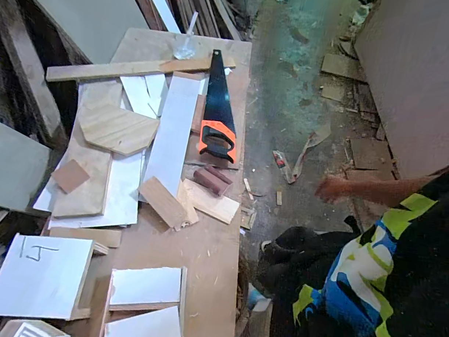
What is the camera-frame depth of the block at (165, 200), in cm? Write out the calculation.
Opposite edges: (143, 181), (181, 224)
Physical size across the line of sight: about 16.0 cm
Apparent size = sqrt((181 - 143)^2 + (224 - 181)^2) = 57 px
Focal length: about 240 px
Depth = focal length * physical size / apparent size = 240 * 16.0 / 57 = 67.4 cm
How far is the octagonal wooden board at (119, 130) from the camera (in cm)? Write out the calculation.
Opposite edges: (79, 116), (152, 139)
Physical size across the line of sight: about 23.6 cm
Apparent size = sqrt((152 - 79)^2 + (139 - 116)^2) = 77 px
Depth = focal length * physical size / apparent size = 240 * 23.6 / 77 = 73.6 cm
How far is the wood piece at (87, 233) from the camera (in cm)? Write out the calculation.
Opposite edges: (49, 235), (121, 238)
Physical size across the line of sight: about 19.0 cm
Apparent size = sqrt((121 - 49)^2 + (238 - 235)^2) = 72 px
Depth = focal length * physical size / apparent size = 240 * 19.0 / 72 = 63.3 cm
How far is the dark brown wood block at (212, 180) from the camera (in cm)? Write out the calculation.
Opposite edges: (196, 169), (227, 189)
Physical size across the line of sight: about 11.3 cm
Apparent size = sqrt((227 - 196)^2 + (189 - 169)^2) = 37 px
Depth = focal length * physical size / apparent size = 240 * 11.3 / 37 = 73.3 cm
